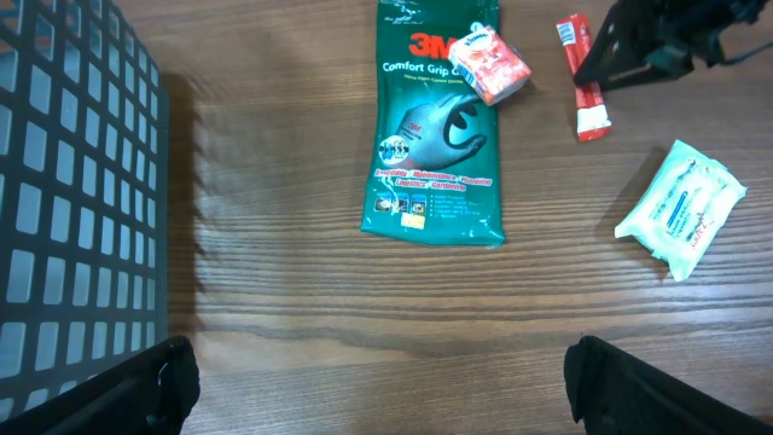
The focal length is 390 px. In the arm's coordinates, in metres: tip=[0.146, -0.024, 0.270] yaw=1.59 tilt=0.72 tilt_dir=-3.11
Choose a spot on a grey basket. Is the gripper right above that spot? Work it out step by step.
Grey basket: pixel (85, 102)
Where the gripper would land: (390, 333)
Gap right in the picture ≈ -0.207 m
Gap up in the picture ≈ 0.152 m
Picture right, in the arm's axes = (cos(yaw), sin(yaw)) = (cos(1.59), sin(1.59)) = (-0.019, 1.000)
Picture up, in the arm's axes = (-sin(yaw), cos(yaw)) = (-1.000, -0.019)
Move = gap right × picture right + gap up × picture up = -0.207 × (-0.019, 1.000) + 0.152 × (-1.000, -0.019) = (-0.148, -0.210) m
Goal = tip + move = (0.146, -0.024) + (-0.148, -0.210) = (-0.002, -0.234) m
Distance to move = √((-0.148)² + (-0.210)²) = 0.257 m
Lined up (within 0.02 m)? 0.257 ≥ 0.02, so no
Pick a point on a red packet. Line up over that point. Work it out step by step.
Red packet: pixel (594, 125)
Where the gripper would land: (390, 333)
Gap right in the picture ≈ 0.212 m
Gap up in the picture ≈ 0.209 m
Picture right, in the arm's axes = (cos(yaw), sin(yaw)) = (cos(1.59), sin(1.59)) = (-0.019, 1.000)
Picture up, in the arm's axes = (-sin(yaw), cos(yaw)) = (-1.000, -0.019)
Move = gap right × picture right + gap up × picture up = 0.212 × (-0.019, 1.000) + 0.209 × (-1.000, -0.019) = (-0.213, 0.208) m
Goal = tip + move = (0.146, -0.024) + (-0.213, 0.208) = (-0.067, 0.184) m
Distance to move = √((-0.213)² + 0.208²) = 0.298 m
Lined up already (within 0.02 m)? 0.298 ≥ 0.02, so no
